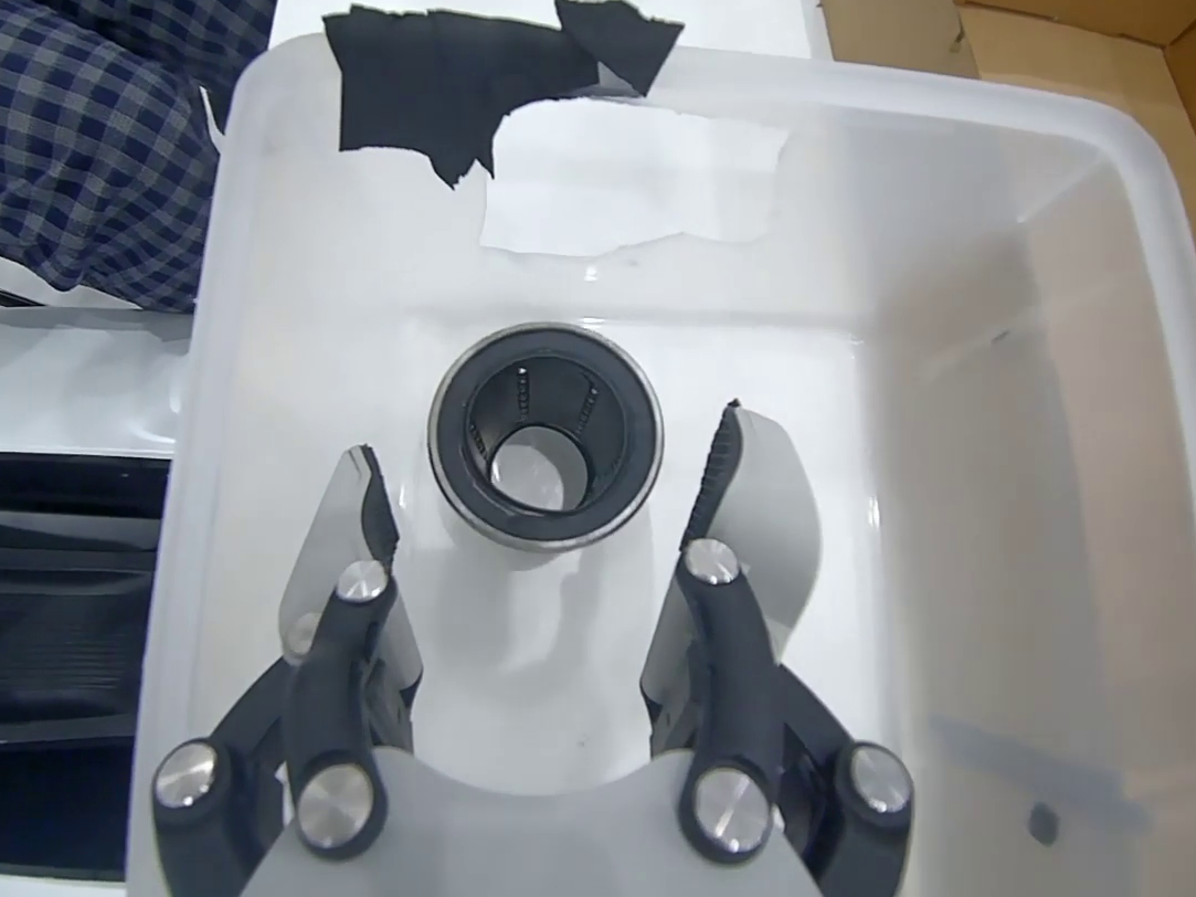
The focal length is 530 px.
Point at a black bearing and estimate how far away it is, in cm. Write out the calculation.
Position in the image: (542, 529)
Edge pixels: (427, 437), (663, 437)
Apparent size = 663 − 427 = 236 px
Real size ≈ 5.1 cm
Distance from the camera = focal length × real size / apparent size = 530 × 5.1 / 236 = 11.5 cm
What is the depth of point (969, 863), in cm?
13.9
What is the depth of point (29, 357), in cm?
42.2
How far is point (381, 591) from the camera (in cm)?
8.6
